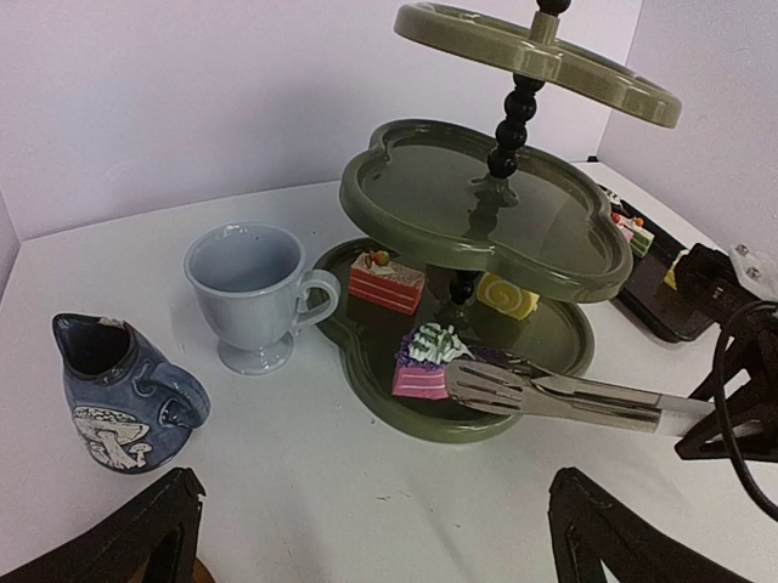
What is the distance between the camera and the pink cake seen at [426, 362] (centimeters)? 26.9 cm from the camera.
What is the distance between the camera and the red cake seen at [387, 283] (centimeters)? 37.0 cm from the camera.
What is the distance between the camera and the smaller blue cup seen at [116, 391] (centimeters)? 20.6 cm from the camera.
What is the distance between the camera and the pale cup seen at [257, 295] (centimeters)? 25.4 cm from the camera.
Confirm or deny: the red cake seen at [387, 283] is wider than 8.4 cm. no
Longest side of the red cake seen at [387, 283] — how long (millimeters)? That's around 67 mm.
